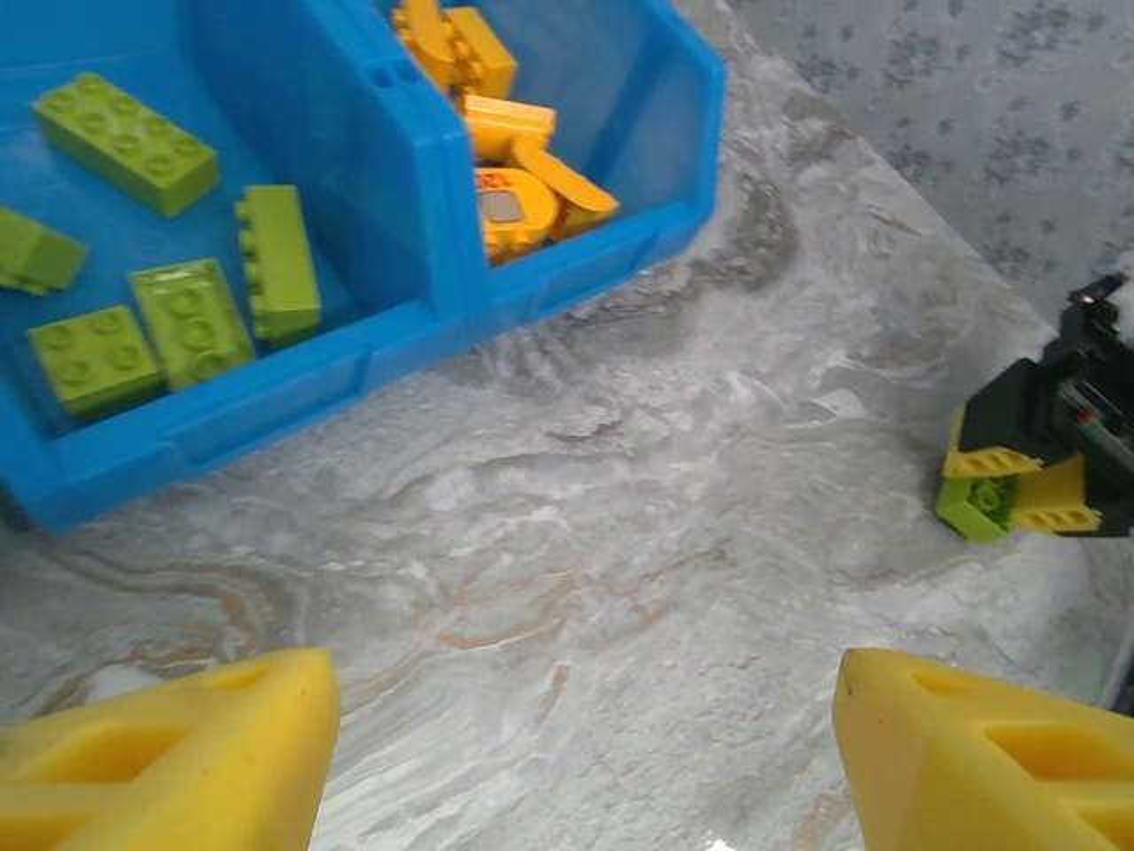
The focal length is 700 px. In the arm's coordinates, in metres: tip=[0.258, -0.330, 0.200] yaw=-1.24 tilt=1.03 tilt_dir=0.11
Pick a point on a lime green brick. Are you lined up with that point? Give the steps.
Lime green brick: pixel (128, 142)
Going straight down, the gripper lands at: (408, 781)
Error right in the image ≈ -0.151 m
Error up in the image ≈ 0.234 m
Image right, in the arm's axes = (cos(yaw), sin(yaw)) = (cos(-1.24), sin(-1.24)) = (0.325, -0.946)
Image up, in the arm's axes = (-sin(yaw), cos(yaw)) = (0.946, 0.325)
Move = error right × image right + error up × image up = -0.151 × (0.325, -0.946) + 0.234 × (0.946, 0.325) = (0.172, 0.219) m
Goal = tip + move = (0.258, -0.330) + (0.172, 0.219) = (0.430, -0.111) m
Length of the move = √(0.172² + 0.219²) = 0.278 m
Lined up (within 0.02 m)? 0.278 ≥ 0.02, so no
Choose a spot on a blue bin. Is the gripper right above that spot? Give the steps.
Blue bin: pixel (309, 98)
Going straight down, the gripper lands at: (408, 781)
Error right in the image ≈ -0.078 m
Error up in the image ≈ 0.223 m
Image right, in the arm's axes = (cos(yaw), sin(yaw)) = (cos(-1.24), sin(-1.24)) = (0.325, -0.946)
Image up, in the arm's axes = (-sin(yaw), cos(yaw)) = (0.946, 0.325)
Move = error right × image right + error up × image up = -0.078 × (0.325, -0.946) + 0.223 × (0.946, 0.325) = (0.186, 0.146) m
Goal = tip + move = (0.258, -0.330) + (0.186, 0.146) = (0.444, -0.184) m
Length of the move = √(0.186² + 0.146²) = 0.236 m
Lined up (within 0.02 m)? 0.236 ≥ 0.02, so no
